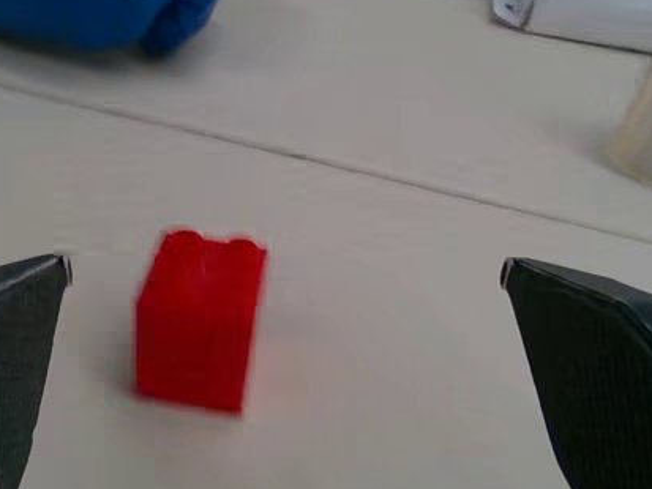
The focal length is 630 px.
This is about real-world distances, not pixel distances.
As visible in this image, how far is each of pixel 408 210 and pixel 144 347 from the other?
14.6cm

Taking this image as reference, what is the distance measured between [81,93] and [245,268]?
0.20m

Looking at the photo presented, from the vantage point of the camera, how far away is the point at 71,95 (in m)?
0.30

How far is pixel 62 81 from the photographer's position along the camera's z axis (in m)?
0.32

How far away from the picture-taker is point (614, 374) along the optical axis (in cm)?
7.7

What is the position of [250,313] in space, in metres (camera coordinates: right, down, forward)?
(-0.019, 0.017, 0.153)

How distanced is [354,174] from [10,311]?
22.5 centimetres

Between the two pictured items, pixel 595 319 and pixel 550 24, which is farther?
pixel 550 24

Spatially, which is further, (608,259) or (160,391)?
(608,259)

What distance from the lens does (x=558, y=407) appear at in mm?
89

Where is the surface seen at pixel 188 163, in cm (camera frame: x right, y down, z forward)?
(-6.1, -3.6, 27.2)

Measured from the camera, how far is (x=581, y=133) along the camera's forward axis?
1.224 feet

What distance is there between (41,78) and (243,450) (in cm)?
24.7

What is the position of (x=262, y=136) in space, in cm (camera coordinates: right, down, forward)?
(-3.1, -5.3, 30.3)

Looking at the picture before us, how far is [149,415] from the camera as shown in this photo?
16.1 cm

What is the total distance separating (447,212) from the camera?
0.28m

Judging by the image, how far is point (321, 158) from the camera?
0.30 meters

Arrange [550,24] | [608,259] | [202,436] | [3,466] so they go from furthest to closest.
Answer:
[550,24]
[608,259]
[202,436]
[3,466]

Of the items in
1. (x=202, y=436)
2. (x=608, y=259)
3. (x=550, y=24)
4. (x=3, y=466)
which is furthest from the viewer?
(x=550, y=24)

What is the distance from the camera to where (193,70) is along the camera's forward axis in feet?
1.18

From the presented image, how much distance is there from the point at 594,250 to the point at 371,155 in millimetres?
105

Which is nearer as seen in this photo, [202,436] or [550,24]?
[202,436]
